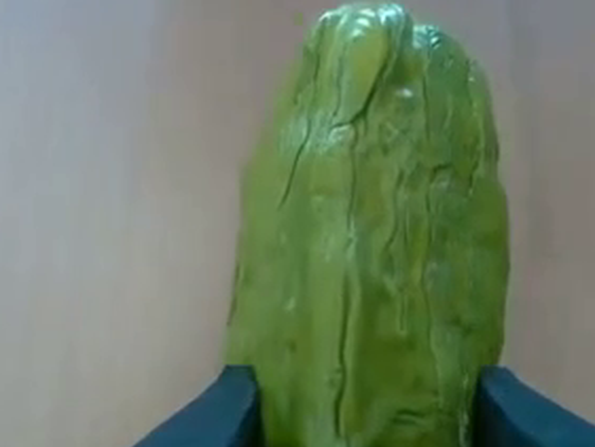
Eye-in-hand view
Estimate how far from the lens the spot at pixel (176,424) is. It's 8.0 centimeters away.
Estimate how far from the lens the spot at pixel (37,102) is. It's 16.0 centimeters away.
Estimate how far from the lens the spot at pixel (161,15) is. It's 17.6 centimeters away.
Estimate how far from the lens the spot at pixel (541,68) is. It's 18.5 centimeters away.
